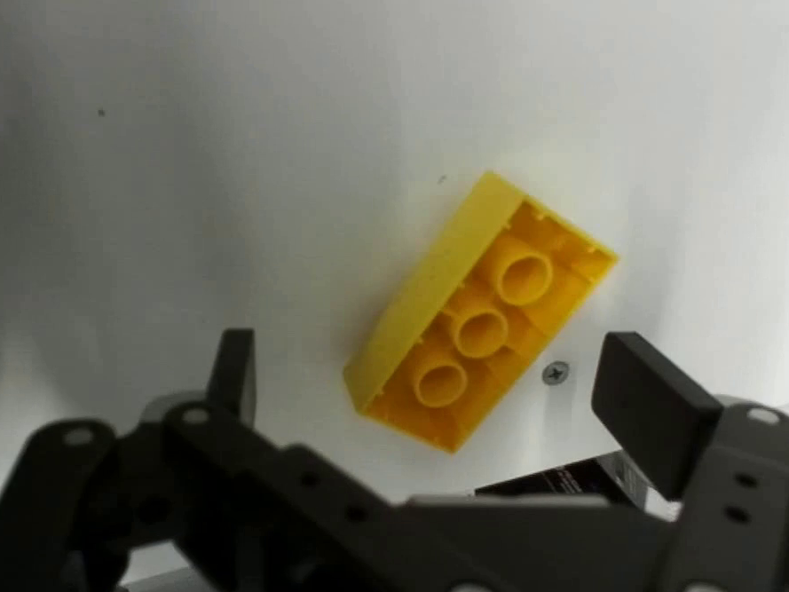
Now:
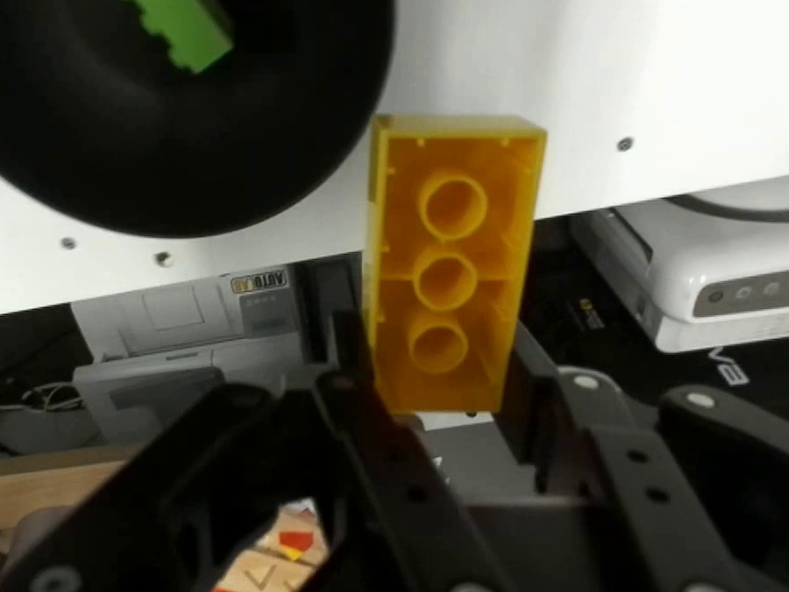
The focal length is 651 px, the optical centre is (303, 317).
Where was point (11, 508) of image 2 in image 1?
out of view
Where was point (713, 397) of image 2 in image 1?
on the gripper
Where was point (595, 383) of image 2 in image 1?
on the gripper
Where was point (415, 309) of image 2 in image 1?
moved
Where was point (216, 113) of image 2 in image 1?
out of view
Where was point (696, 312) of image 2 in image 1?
hidden
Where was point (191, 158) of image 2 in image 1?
out of view
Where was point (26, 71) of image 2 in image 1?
out of view
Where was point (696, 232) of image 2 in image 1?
hidden
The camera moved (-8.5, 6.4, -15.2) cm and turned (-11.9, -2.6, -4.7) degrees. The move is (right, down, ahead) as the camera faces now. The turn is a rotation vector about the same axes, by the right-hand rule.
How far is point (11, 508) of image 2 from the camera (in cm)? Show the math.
In image 1: out of view, so can't triangulate
Depth by eye: about 65.0 cm
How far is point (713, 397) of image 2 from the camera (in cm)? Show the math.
In image 1: it moves with the camera, so can't triangulate
Depth by eye: about 12.0 cm
